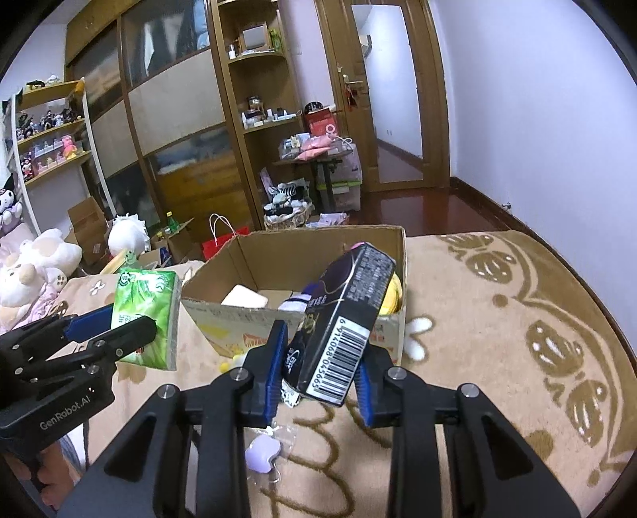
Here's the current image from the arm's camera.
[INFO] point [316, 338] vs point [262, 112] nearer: Point [316, 338]
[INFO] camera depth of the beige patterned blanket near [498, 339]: 9 inches
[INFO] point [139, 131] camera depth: 42 inches
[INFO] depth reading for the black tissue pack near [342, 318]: 3 inches
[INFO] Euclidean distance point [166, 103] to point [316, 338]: 62 inches
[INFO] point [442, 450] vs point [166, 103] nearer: Point [442, 450]
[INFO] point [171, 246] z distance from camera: 43 inches
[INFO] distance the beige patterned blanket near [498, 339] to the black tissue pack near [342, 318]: 10 inches
